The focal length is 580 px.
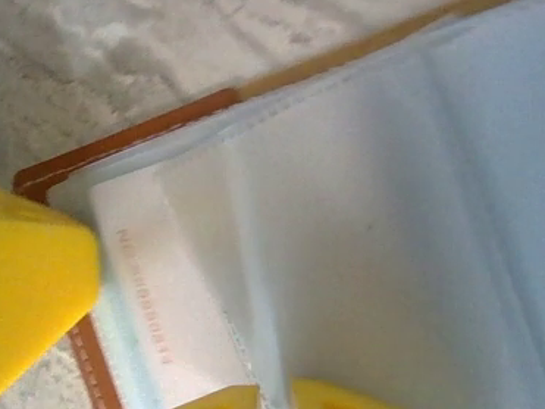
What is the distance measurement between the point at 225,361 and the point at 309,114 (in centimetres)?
5.0

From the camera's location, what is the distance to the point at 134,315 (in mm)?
117

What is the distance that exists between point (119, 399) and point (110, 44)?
0.077m

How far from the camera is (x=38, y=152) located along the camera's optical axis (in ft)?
0.389

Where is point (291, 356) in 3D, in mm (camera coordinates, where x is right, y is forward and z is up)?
(3, 102, -27)

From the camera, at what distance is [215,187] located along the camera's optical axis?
101 mm

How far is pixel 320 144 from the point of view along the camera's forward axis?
91 millimetres

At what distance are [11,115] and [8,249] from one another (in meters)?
0.042

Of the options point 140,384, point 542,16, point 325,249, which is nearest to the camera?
point 542,16

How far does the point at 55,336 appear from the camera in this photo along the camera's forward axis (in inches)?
3.93

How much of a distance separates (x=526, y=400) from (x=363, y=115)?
0.050m

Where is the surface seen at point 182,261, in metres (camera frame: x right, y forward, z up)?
(-0.017, 0.108, -0.011)

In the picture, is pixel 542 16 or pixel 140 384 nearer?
pixel 542 16

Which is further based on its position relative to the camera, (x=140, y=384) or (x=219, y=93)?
(x=140, y=384)

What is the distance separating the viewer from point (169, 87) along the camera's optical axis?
101mm

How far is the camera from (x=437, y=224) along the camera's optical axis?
86 mm

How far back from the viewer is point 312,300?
0.098 m

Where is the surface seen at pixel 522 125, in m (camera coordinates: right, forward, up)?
(0.035, 0.079, 0.011)

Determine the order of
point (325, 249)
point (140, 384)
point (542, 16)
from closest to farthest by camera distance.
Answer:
point (542, 16) < point (325, 249) < point (140, 384)

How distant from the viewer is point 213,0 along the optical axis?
9.2 centimetres

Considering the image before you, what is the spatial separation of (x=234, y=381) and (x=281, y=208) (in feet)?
0.121

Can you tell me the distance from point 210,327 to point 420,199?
4.7 cm

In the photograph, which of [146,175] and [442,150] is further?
[146,175]
